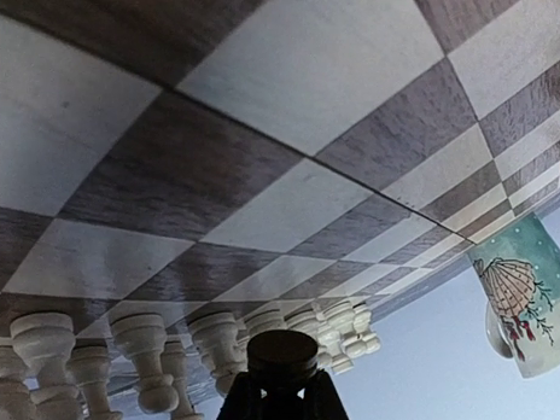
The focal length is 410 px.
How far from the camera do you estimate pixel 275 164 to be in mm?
68

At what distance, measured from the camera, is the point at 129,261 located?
3.09 inches

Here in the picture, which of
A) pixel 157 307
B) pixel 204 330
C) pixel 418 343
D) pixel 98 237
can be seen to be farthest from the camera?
pixel 418 343

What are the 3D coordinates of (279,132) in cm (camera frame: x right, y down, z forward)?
(0.0, -1.1, 6.0)

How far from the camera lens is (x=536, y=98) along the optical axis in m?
0.085

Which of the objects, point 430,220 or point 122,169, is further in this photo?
point 430,220

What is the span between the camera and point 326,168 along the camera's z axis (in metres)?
0.075

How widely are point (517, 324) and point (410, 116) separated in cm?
31.4

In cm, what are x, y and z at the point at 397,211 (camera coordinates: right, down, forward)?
(3.3, 0.1, 11.2)

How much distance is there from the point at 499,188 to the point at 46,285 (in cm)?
14.5

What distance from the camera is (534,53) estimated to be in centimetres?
6.6

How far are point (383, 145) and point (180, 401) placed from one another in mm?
116

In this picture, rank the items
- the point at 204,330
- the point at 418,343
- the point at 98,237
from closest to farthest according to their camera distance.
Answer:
the point at 98,237, the point at 204,330, the point at 418,343

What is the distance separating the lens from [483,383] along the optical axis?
51.1 centimetres

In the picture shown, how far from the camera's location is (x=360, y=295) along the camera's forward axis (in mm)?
204

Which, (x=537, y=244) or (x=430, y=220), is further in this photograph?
(x=537, y=244)

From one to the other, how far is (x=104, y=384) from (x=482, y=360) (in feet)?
1.810

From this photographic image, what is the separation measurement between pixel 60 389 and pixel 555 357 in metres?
0.340

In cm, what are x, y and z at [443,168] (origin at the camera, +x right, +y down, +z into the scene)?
(4.1, -1.0, 9.8)

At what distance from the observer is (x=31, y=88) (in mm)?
37

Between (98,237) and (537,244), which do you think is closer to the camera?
(98,237)

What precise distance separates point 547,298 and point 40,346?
0.344 meters

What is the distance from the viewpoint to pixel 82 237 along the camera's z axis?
0.065 meters
